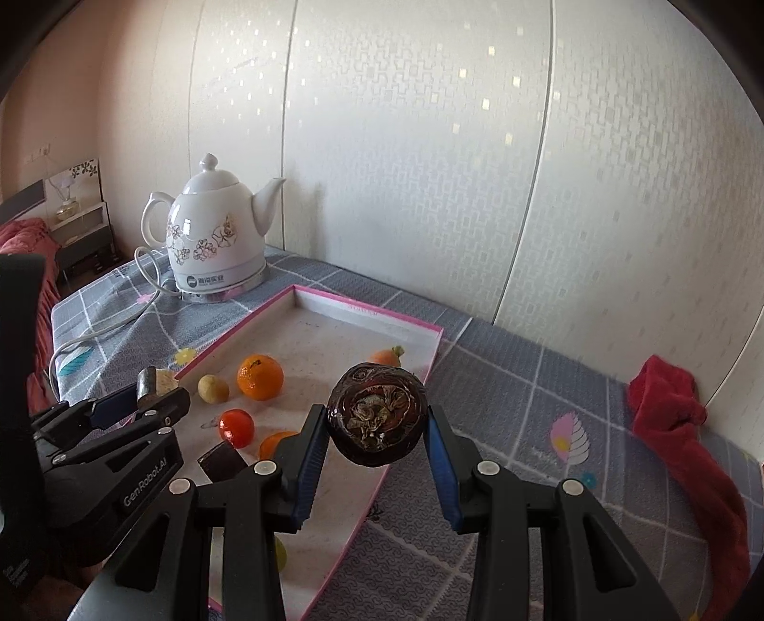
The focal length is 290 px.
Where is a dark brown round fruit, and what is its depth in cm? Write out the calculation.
Position in the image: (377, 413)
Opposite edges: (363, 465), (388, 365)
Apparent span = sqrt((388 - 363)^2 + (465 - 365)^2) = 103 px
Actual span ≈ 4.1 cm
Distance = focal length * actual span / apparent span = 290 * 4.1 / 103 = 11.5 cm
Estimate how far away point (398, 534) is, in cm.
16.0
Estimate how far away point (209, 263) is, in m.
0.327
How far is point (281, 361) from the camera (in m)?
0.279
